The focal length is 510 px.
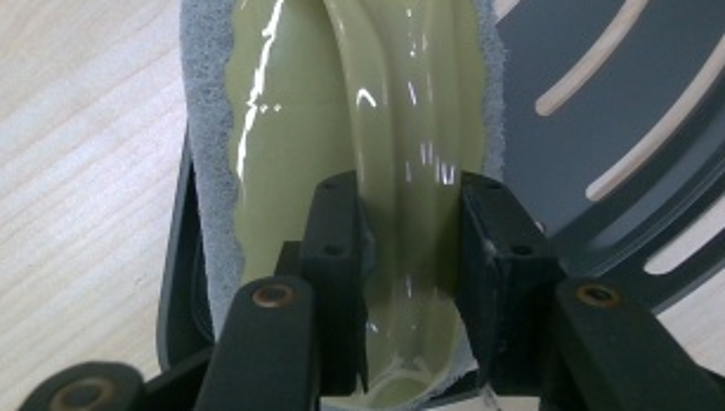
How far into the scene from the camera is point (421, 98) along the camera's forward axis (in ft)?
0.308

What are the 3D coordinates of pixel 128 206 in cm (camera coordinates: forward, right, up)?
(19.3, -8.8, 0.0)

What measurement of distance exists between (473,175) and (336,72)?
3.6 centimetres

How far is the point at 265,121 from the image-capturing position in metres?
0.108

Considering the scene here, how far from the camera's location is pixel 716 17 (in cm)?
19.2

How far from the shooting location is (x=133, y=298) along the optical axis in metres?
0.201

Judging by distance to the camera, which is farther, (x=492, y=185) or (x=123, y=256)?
(x=123, y=256)

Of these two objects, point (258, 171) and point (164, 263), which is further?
point (164, 263)

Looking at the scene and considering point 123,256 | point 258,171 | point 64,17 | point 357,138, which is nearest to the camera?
point 357,138

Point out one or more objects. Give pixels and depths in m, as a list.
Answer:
- scrubbing brush (331, 112): 0.105 m
- dark slotted corner tray (686, 76): 0.196 m

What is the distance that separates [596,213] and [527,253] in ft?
0.467

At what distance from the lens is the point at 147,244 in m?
0.197

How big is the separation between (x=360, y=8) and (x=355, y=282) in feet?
0.157

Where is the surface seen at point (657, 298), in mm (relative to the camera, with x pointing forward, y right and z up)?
(175, 100, -32)

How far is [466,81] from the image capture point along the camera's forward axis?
4.24 inches

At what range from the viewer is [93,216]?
0.193 meters

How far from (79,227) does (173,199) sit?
3.8cm

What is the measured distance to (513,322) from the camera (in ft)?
0.261
